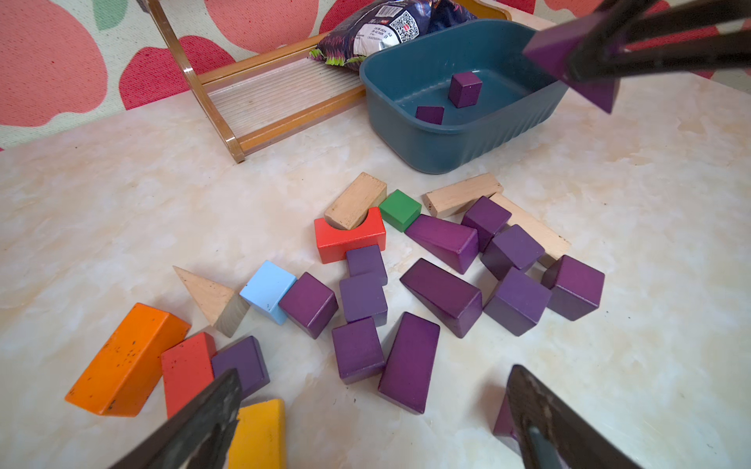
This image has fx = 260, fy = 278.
### If a pan meant to centre the red block at pixel (186,360) went the right way but far too far, which edge of the view would the red block at pixel (186,360) drift toward, right or left?
right

### Which of the yellow block at pixel (259,446) or the light blue block at pixel (272,280) has the larger y coordinate if y increases downward in the image?
the yellow block

### If this image were mirrored left-to-right, would the green cube at pixel (400,207) then be to the left or right of the light blue block at pixel (272,280)?
left

### If the green cube at pixel (400,207) were in the middle of the frame, which direction, left or right, would the camera turn to put the orange block at pixel (113,388) there instead?
left

### Once the picture is given a quarter turn to the right, is the light blue block at pixel (272,280) positioned higher or lower than the orange block at pixel (113,388)?
lower

### Of the two upright gridlines in a rule-of-thirds overlay, which one, right or left, is more distant from the yellow block at pixel (259,446)?
right

